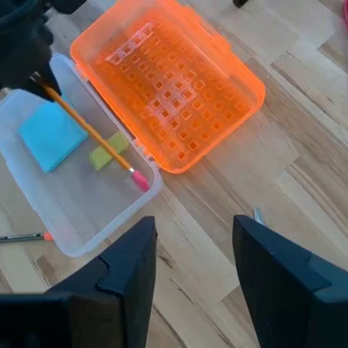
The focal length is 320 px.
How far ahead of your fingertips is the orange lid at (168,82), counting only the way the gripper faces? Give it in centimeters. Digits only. 29.2
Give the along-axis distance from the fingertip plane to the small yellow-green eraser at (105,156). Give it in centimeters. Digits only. 25.9
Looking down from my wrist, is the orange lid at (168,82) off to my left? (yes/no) yes
